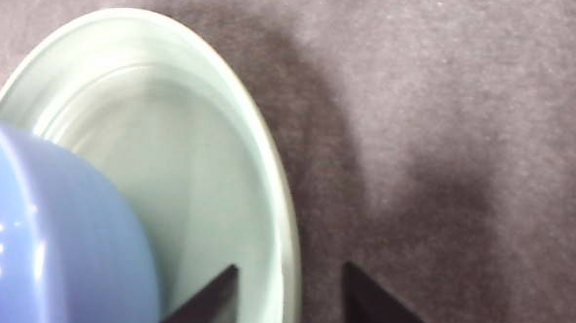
**Question:** what correction lines the end effector up with the bowl near x=49, y=273? horizontal and vertical
[centimeters] Round it.
**Answer:** left: 6 cm, up: 1 cm

**Question:** Please report the left/right offset of the plate near x=194, y=165 from the gripper. [centimeters] Round it.
**Answer:** left: 3 cm

**Question:** How far in the gripper's pointing direction does the plate near x=194, y=165 lie beyond the fingertips? [centimeters] Round it.
**Answer:** approximately 4 cm

**Question:** What distance is the bowl near x=49, y=273 from the camera at? [centimeters] Round it.
**Answer:** approximately 10 cm

**Question:** State the up/down offset of the plate near x=194, y=165 from the gripper's pointing line in the end effector's frame. [centimeters] Round it.
**Answer:** up: 2 cm

